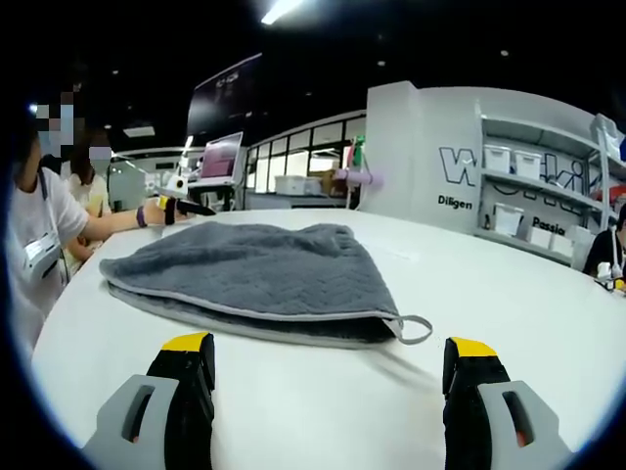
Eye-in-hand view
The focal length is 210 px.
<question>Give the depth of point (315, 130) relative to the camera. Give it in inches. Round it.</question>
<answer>roughly 172 in</answer>
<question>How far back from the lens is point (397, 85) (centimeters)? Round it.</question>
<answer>roughly 217 cm</answer>
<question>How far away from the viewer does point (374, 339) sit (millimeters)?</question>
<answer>roughly 150 mm</answer>
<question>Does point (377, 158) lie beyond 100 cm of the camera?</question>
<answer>yes</answer>
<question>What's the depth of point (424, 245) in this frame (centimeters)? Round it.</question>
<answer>roughly 50 cm</answer>
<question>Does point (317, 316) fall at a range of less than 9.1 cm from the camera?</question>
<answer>no</answer>
